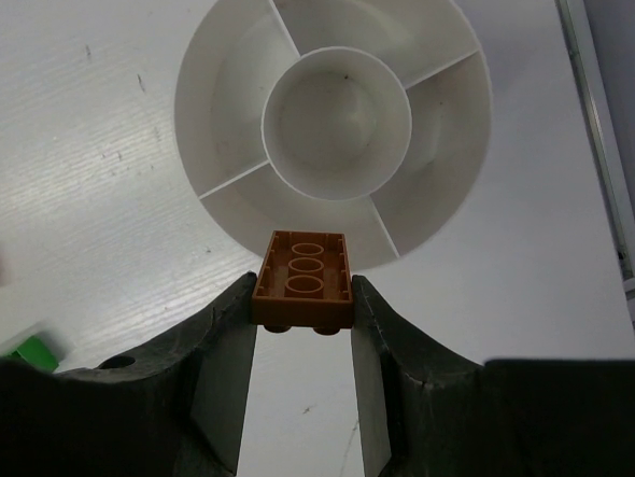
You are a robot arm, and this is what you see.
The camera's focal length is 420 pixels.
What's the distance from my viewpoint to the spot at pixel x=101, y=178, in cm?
29.0 centimetres
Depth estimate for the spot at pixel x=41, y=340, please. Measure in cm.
32.4 centimetres
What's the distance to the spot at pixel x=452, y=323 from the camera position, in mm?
331 millimetres
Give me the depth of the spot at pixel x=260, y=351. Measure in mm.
333 millimetres
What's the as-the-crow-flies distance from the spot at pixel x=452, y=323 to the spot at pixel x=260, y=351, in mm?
152 millimetres
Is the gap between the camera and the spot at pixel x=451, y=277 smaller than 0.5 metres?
yes
